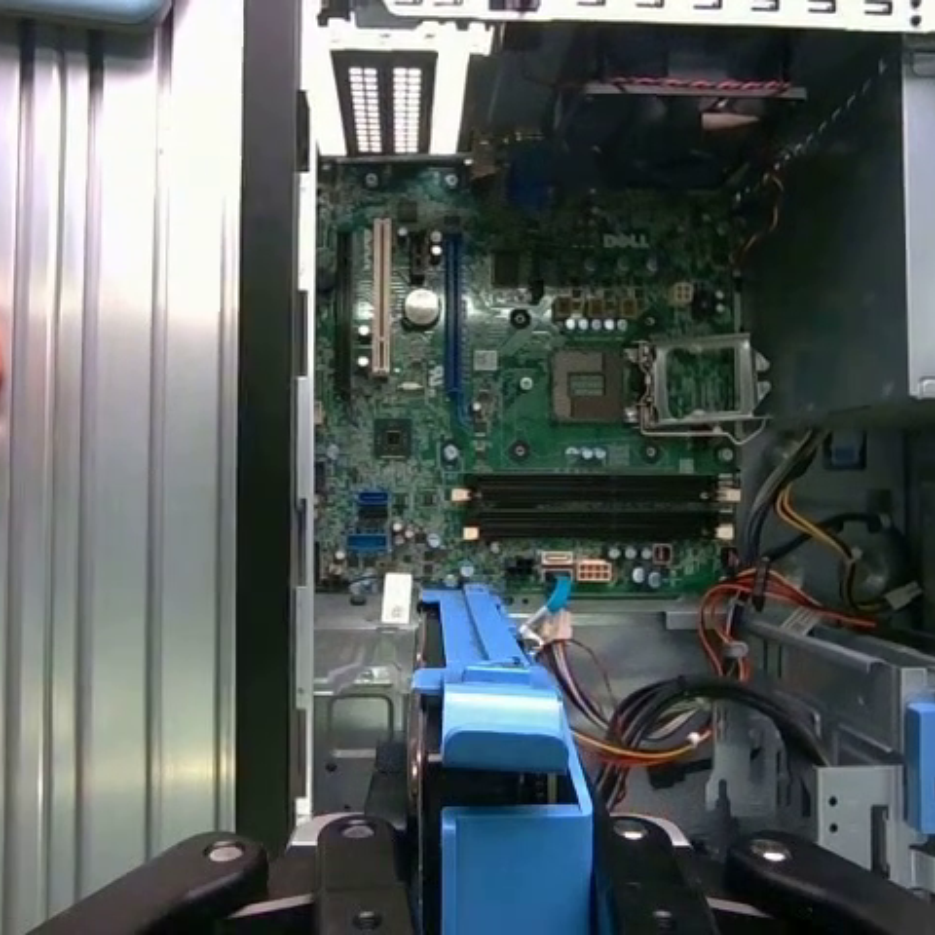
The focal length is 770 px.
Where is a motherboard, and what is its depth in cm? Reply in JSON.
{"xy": [536, 374], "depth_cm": 44.0}
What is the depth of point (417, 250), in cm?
43.4
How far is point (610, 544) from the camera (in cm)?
43.5
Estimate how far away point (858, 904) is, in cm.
9.3
